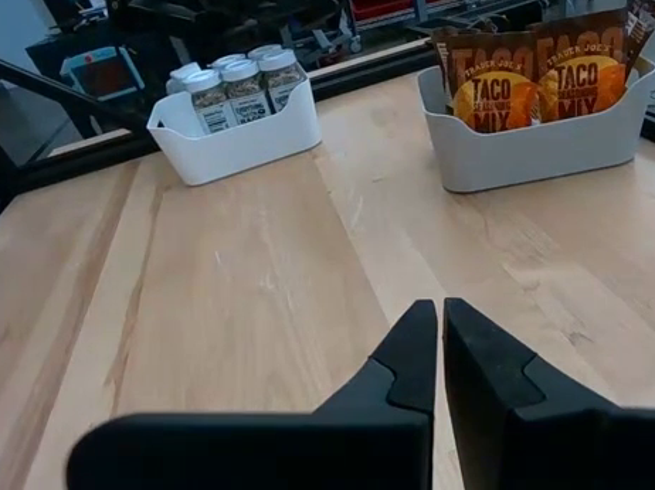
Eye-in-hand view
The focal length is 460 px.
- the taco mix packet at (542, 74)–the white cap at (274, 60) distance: 31.5 cm
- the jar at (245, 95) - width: 4.2 cm
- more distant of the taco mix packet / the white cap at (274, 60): The white cap
